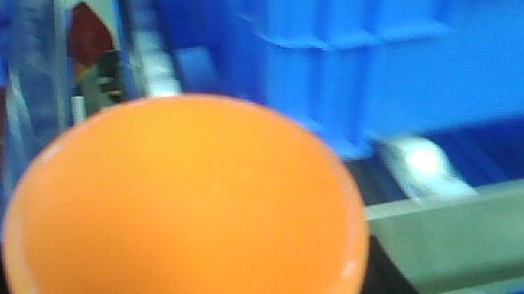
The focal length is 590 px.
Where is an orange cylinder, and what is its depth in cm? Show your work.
Location: (184, 230)
Edge pixels: (2, 257), (366, 257)
Apparent span = 366 − 2 = 364 px
Actual span ≈ 4.7 cm
Distance from the camera = focal length × actual span ÷ apparent span = 590 × 4.7 ÷ 364 = 7.6 cm
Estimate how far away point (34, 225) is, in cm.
8.0
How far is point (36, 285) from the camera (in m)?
0.074
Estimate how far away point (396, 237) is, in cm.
31.8
